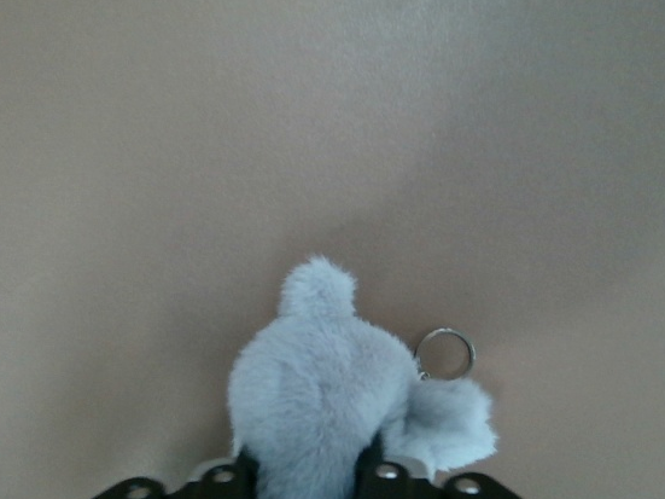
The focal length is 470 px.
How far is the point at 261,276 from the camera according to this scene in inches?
7.46

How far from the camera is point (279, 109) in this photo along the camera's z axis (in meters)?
0.182

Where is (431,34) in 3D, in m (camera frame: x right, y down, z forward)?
(0.037, -0.081, 0.177)

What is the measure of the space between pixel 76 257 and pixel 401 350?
13.5cm

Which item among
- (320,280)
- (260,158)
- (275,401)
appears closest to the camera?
(275,401)

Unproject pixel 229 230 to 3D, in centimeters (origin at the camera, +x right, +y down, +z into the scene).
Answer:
(-4.1, -0.8, 18.8)

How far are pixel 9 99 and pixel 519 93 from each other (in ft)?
0.648

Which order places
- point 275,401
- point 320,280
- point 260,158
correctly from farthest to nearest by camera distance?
1. point 260,158
2. point 320,280
3. point 275,401

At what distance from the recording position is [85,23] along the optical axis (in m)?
0.182

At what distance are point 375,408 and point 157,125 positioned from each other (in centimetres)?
13.4

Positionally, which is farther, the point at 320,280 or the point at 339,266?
the point at 339,266

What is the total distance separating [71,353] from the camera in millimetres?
195

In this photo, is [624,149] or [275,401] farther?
[624,149]

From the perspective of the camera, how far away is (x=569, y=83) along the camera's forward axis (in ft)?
0.577

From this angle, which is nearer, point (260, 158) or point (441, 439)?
point (441, 439)

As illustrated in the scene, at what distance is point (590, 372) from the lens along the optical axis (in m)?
0.188

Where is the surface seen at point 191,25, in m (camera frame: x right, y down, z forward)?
(-0.053, -0.085, 0.181)

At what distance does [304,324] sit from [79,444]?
0.128 metres

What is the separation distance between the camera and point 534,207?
18.2 cm

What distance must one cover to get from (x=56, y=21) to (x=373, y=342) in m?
0.170

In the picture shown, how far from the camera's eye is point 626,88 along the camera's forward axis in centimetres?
17.5

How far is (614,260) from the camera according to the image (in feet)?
0.598
